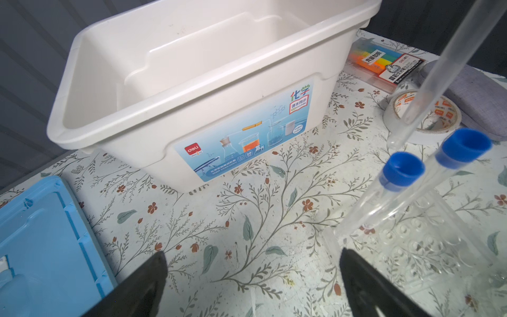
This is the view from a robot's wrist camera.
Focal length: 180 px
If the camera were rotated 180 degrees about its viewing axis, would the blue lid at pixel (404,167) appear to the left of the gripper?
yes

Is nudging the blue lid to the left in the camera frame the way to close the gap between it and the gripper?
yes

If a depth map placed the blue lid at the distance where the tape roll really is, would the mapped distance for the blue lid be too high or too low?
too high

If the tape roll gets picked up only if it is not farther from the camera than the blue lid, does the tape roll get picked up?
no

